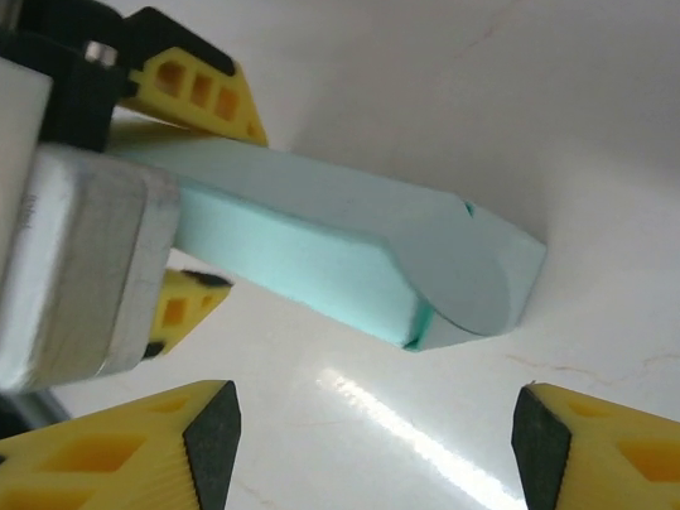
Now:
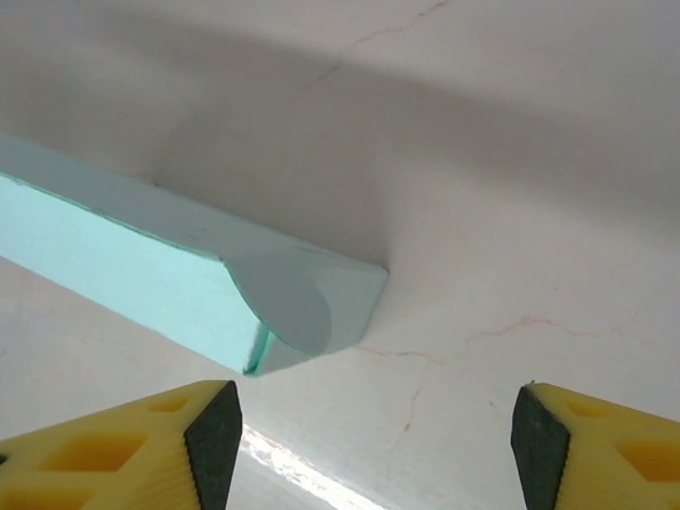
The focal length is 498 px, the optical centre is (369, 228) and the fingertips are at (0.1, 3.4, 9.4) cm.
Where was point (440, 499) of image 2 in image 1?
out of view
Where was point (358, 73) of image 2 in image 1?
[517, 37]
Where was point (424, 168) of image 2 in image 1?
[593, 146]
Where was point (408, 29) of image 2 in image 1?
out of view
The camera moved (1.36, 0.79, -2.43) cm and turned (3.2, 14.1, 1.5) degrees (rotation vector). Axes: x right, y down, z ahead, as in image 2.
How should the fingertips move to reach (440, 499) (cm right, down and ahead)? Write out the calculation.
In image 1: out of view, so can't triangulate
Depth ≈ 22.7 cm
Right of the camera ≈ 3.3 cm
Down from the camera ≈ 12.5 cm
Offset = (right, down, depth) − fingertips = (3.3, 12.5, 22.7) − (0.1, 3.4, 9.4) = (3.2, 9.1, 13.3) cm
Between the fingers? no
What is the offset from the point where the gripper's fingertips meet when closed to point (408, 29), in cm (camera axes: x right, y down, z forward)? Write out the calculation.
In image 1: out of view, so can't triangulate
Depth ≈ 26.0 cm
Right of the camera = (x − centre x) × depth ÷ focal length = (408 − 369) × 26.0 ÷ 498 = 2.0 cm
Down from the camera = (y − centre y) × depth ÷ focal length = (29 − 228) × 26.0 ÷ 498 = -10.4 cm
Offset = (right, down, depth) − fingertips = (2.0, -10.4, 26.0) − (0.1, 3.4, 9.4) = (1.9, -13.8, 16.6) cm
Between the fingers? no
